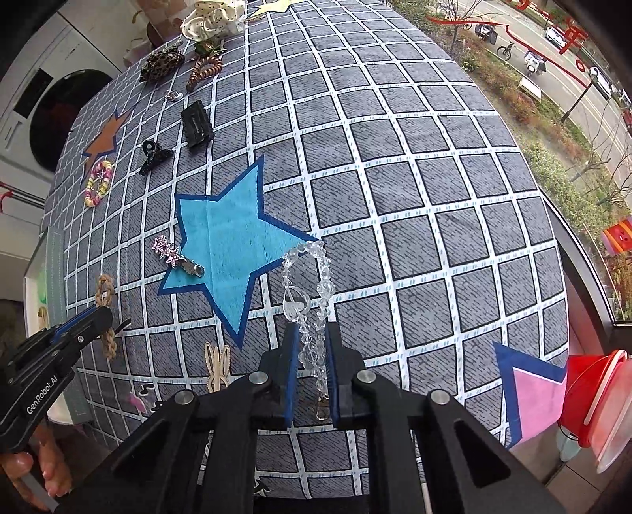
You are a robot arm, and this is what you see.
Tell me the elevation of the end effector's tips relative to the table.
0.020 metres
